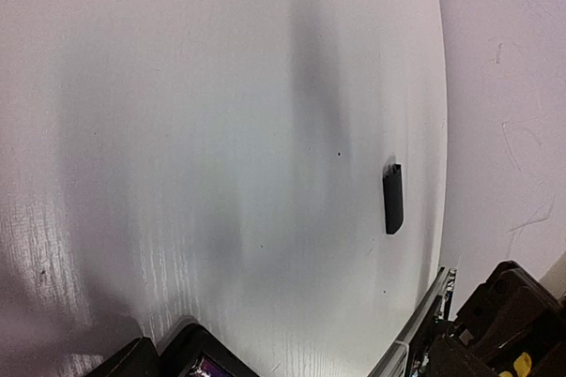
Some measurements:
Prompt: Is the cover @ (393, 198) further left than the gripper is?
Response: Nope

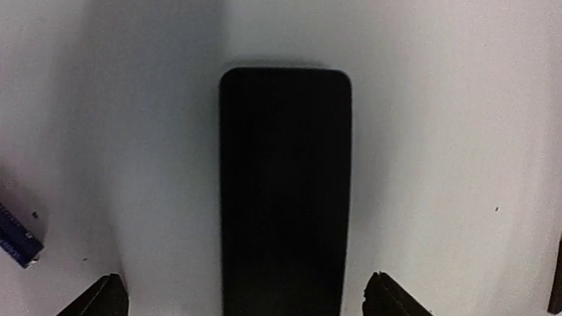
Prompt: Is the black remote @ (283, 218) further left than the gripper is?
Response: Nope

